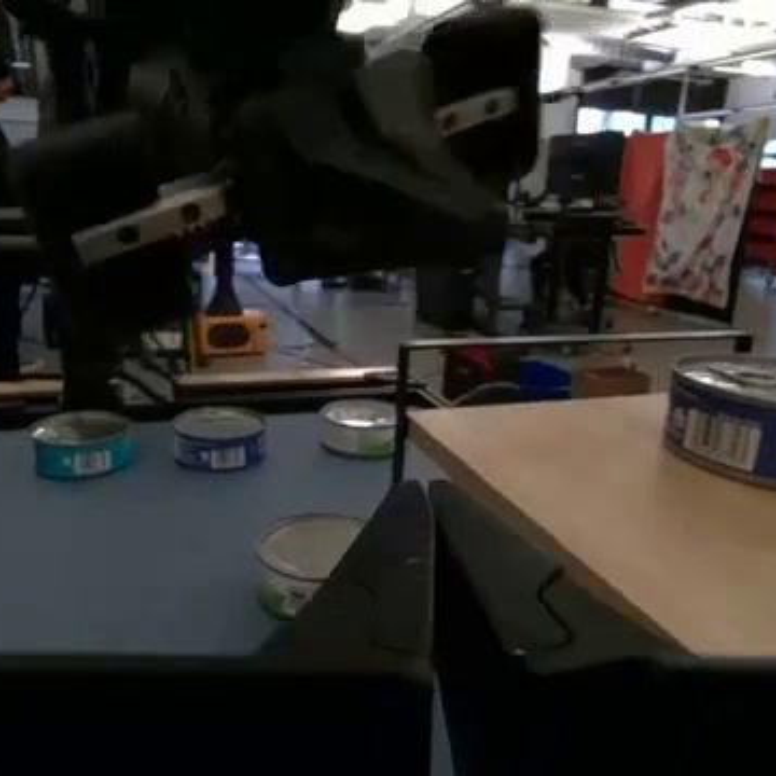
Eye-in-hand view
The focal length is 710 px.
Can you tell how far the blue-labelled tin seen at (80, 440) is from the camera in mm?
=> 593 millimetres
For a two-finger grasp, how wide is the blue-labelled tin seen at (80, 440) in mm?
=> 78 millimetres
